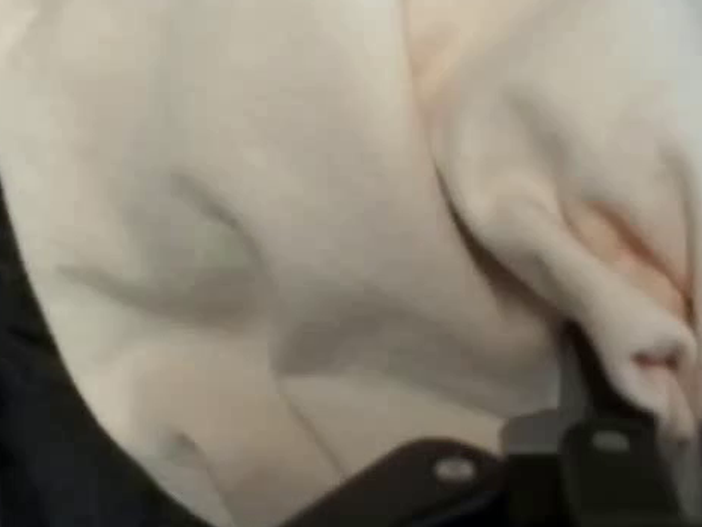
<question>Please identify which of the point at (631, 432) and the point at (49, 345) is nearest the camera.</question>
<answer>point at (631, 432)</answer>
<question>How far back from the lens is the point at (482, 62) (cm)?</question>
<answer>14.6</answer>
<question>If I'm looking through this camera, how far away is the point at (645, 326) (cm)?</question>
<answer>13.6</answer>
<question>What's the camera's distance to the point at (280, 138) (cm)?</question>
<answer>15.5</answer>
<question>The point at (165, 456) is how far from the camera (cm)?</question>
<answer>18.2</answer>
